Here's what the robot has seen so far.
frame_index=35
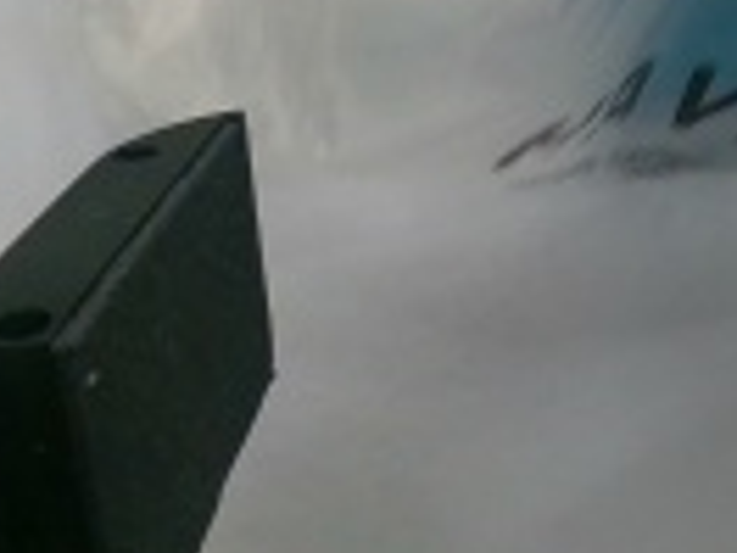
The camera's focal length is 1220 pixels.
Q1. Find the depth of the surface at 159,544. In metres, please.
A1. 0.090

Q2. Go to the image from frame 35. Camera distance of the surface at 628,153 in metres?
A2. 0.195

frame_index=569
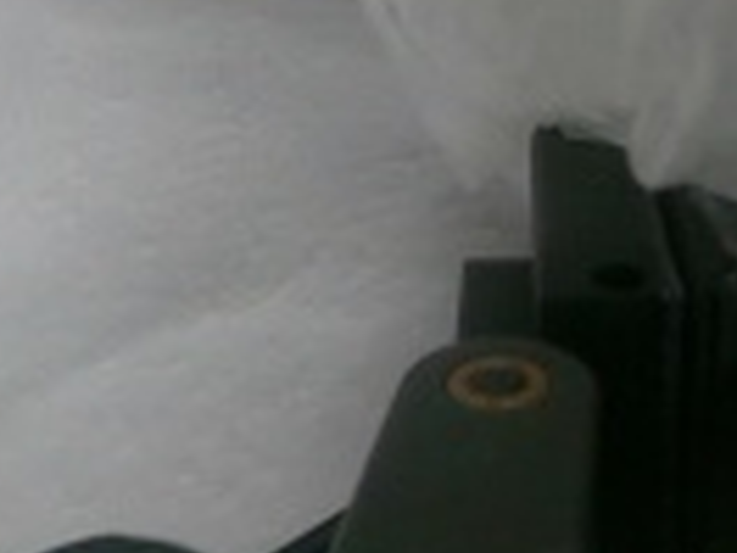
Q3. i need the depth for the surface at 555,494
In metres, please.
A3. 0.068

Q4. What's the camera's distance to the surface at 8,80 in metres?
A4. 0.128

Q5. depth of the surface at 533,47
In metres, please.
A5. 0.118

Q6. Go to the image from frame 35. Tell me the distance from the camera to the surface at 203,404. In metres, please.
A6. 0.099

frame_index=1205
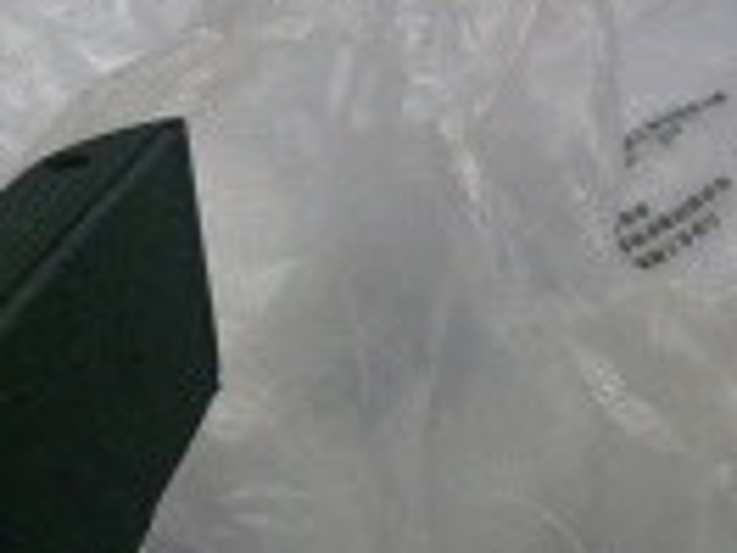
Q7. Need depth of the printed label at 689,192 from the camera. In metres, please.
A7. 0.242

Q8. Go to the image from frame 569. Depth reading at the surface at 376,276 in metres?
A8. 0.117

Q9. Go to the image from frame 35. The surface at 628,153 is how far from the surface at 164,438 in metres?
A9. 0.122

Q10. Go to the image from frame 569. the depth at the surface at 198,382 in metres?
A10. 0.123

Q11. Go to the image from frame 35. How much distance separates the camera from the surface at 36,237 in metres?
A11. 0.092

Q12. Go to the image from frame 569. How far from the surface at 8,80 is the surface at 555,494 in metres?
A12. 0.082

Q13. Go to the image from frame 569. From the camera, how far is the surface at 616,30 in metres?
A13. 0.114

